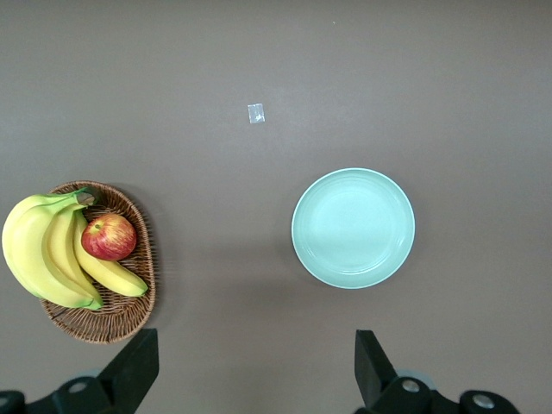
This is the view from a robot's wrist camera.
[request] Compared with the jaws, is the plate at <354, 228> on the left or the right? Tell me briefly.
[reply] Easy: right.
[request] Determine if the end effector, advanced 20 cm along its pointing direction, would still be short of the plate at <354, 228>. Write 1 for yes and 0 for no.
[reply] 1
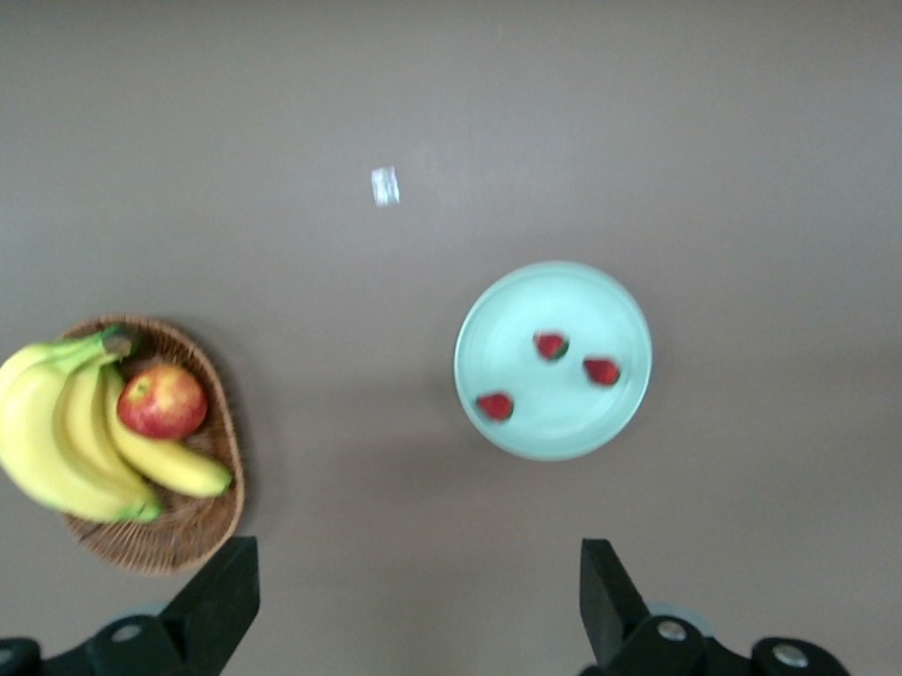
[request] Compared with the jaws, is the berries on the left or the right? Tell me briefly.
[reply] Easy: right.
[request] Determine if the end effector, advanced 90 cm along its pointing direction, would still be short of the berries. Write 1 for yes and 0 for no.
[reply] 0
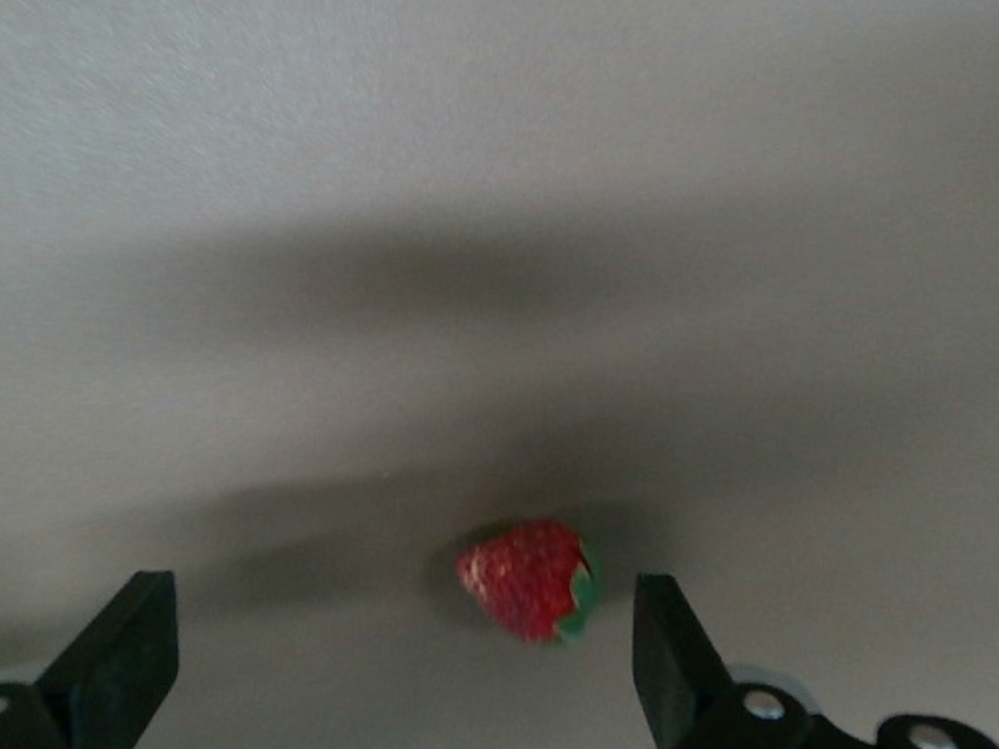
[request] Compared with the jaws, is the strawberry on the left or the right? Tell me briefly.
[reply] Easy: right.
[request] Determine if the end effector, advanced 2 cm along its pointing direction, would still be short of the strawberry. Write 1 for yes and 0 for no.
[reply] 1
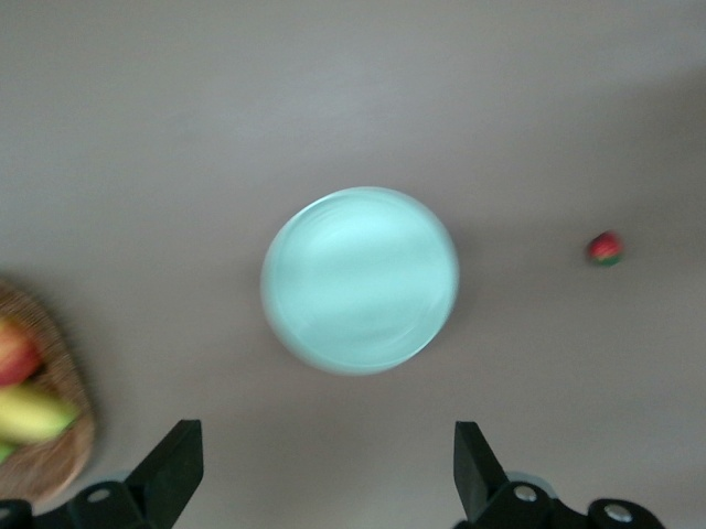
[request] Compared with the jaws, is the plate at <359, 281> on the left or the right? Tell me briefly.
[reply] Easy: right.
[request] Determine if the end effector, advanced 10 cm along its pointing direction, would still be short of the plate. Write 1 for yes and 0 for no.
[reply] 1
